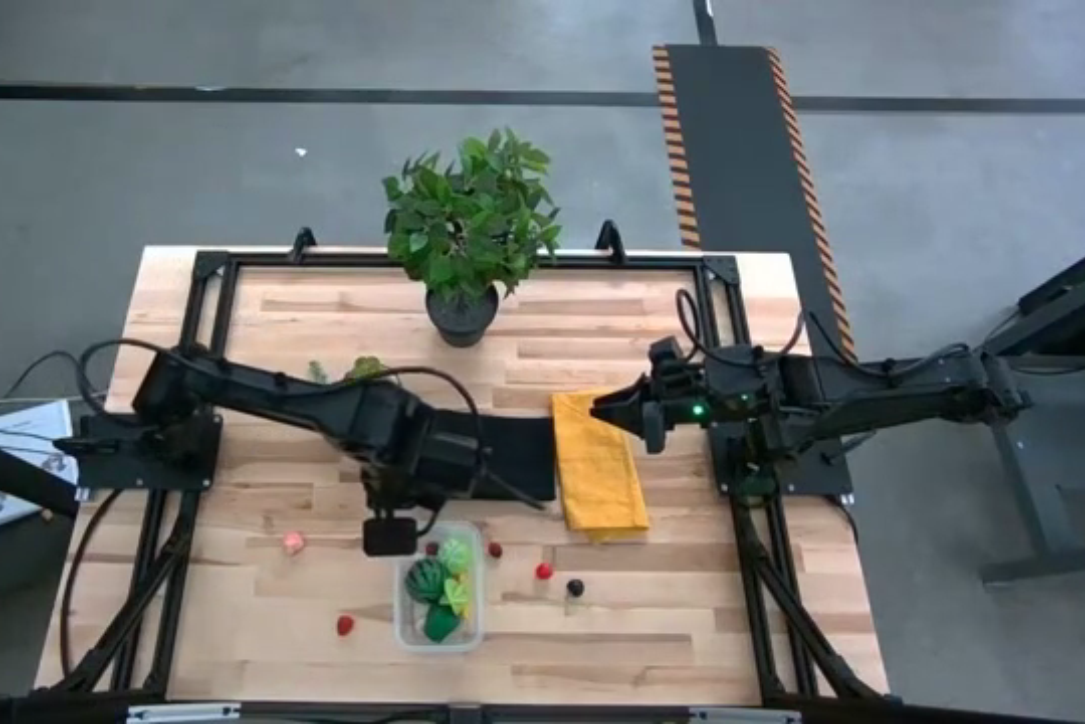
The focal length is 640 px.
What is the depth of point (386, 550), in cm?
71.4
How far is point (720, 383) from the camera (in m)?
0.705
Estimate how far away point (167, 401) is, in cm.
64.5
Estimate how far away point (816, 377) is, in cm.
74.2
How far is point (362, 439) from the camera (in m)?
0.588
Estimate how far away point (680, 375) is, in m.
0.761
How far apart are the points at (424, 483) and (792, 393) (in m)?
0.439
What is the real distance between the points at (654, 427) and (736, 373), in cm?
10.8
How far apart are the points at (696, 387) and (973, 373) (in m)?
0.302
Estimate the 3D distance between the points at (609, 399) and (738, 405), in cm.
17.5
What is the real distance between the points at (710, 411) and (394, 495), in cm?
39.5
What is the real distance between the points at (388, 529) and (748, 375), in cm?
43.2
